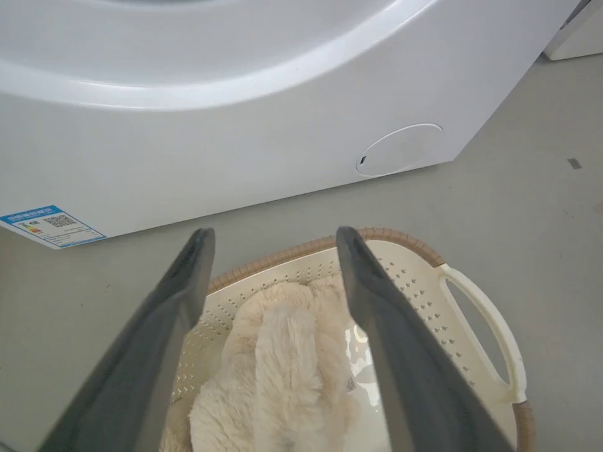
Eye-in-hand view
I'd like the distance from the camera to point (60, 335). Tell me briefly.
The distance from the camera to point (60, 335) is 0.408 metres.
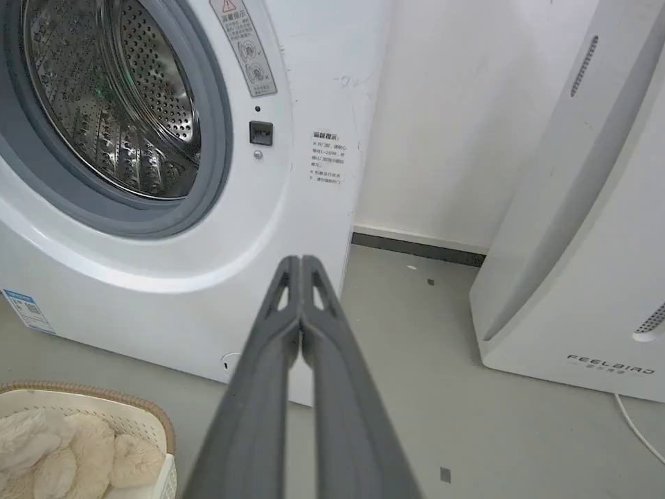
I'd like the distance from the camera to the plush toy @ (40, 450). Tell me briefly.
The distance from the camera to the plush toy @ (40, 450) is 0.341 metres.
